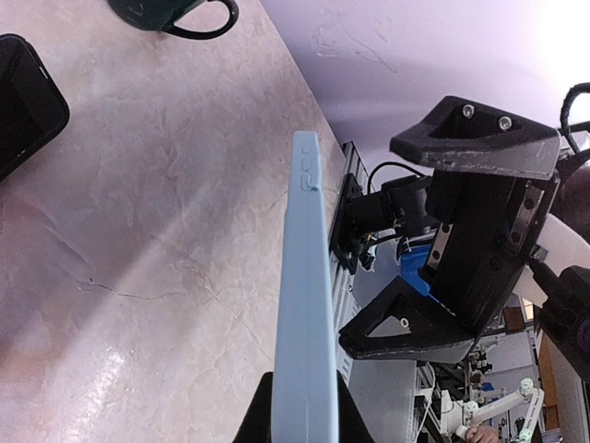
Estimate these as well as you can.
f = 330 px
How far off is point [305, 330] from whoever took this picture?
Its depth is about 63mm.

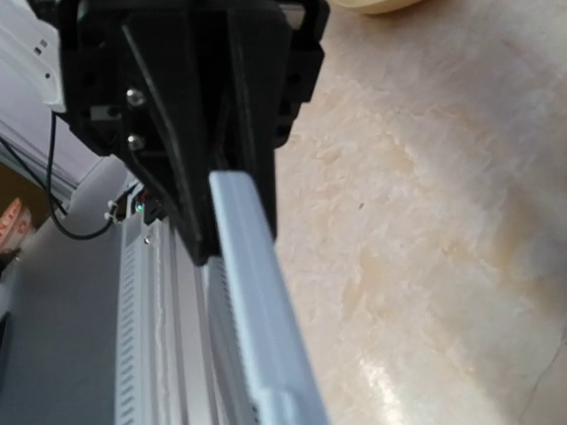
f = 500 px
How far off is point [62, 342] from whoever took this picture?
Its depth is about 557mm.

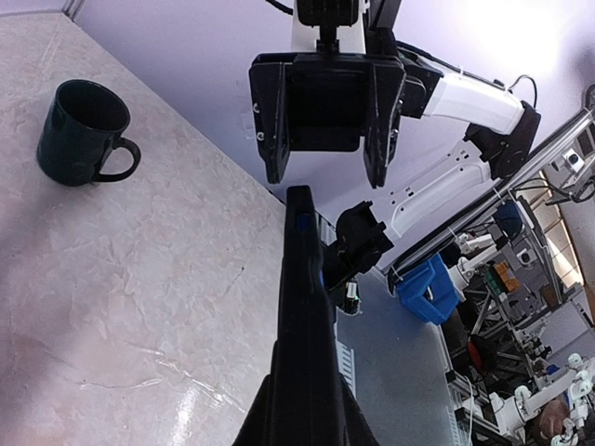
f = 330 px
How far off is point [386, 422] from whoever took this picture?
Its depth is about 434mm.

